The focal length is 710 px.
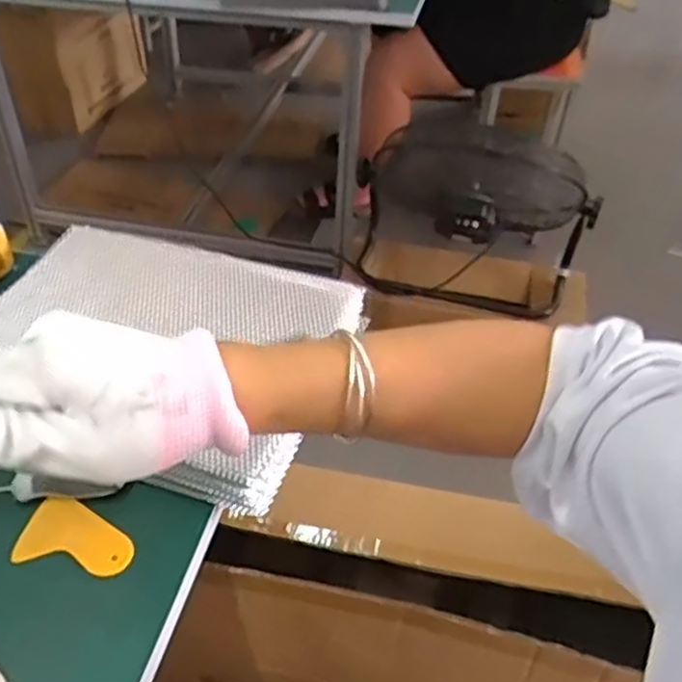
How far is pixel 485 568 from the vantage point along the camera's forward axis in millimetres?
700

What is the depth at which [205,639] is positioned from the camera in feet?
2.062

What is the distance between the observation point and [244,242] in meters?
1.883

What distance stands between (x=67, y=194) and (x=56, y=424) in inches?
88.86

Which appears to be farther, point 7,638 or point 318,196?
point 318,196

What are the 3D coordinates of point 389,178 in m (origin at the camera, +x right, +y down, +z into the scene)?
(0.101, -0.346, 1.578)

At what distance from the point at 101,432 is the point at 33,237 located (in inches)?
79.70

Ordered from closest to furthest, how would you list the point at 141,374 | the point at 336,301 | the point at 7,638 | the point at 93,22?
the point at 141,374, the point at 7,638, the point at 336,301, the point at 93,22

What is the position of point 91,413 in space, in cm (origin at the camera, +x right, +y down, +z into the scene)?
(-9.2, 2.7, 25.6)

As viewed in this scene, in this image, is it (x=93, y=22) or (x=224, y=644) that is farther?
(x=93, y=22)

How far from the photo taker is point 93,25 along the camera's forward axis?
2493 mm

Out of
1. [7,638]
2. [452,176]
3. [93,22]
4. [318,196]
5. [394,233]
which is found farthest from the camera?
[93,22]

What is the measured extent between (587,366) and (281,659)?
0.426 m

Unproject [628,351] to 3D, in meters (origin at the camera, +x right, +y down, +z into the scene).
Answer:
(0.137, 0.006, 0.352)

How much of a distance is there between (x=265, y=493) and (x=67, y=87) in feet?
8.098

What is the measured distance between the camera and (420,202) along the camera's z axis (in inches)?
61.94

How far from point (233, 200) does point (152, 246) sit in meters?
1.435

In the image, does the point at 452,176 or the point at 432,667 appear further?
the point at 452,176

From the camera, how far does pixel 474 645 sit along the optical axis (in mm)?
565

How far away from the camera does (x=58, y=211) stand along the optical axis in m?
2.025

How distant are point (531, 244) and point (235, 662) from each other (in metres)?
1.709

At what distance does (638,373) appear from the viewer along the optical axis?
0.345m

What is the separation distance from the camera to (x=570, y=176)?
1438mm
